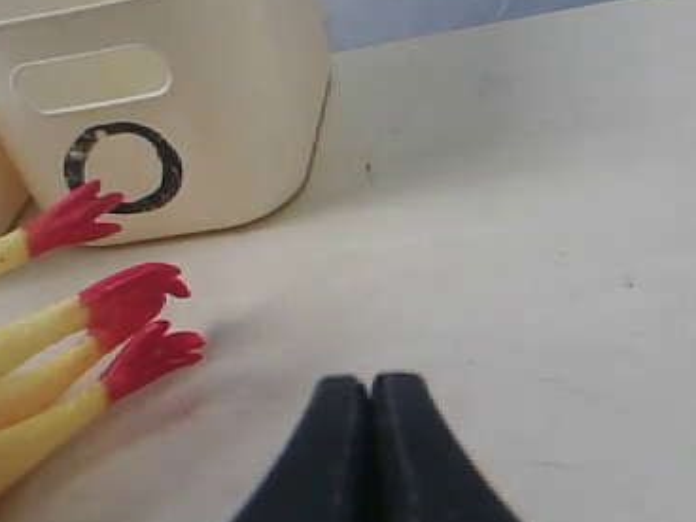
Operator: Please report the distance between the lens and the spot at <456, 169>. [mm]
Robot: 508 millimetres.
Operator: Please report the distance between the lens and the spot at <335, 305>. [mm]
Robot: 438 millimetres.
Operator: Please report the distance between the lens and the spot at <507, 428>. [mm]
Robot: 355 millimetres.
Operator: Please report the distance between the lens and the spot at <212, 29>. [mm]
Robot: 445 millimetres.
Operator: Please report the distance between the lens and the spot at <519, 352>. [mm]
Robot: 384 millimetres.
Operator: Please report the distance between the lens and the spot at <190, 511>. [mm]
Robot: 361 millimetres.
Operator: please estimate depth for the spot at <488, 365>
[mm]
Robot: 383 millimetres.
